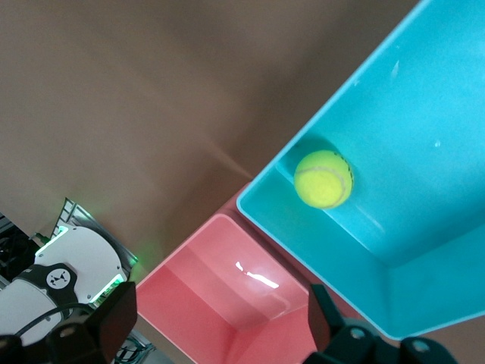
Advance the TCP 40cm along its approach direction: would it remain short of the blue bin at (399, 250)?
No.

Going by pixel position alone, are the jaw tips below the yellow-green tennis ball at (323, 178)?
Yes.

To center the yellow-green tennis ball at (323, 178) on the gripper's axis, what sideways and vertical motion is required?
Move the gripper 9.7cm right and 4.7cm up.

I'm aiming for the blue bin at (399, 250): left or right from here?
My answer: right.

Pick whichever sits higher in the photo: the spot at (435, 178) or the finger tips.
The spot at (435, 178) is higher in the photo.

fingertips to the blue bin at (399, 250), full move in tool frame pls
Move the gripper 21.1cm right, 5.0cm down and 20.1cm forward.

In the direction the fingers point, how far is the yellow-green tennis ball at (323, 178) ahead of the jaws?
Approximately 15.5cm.

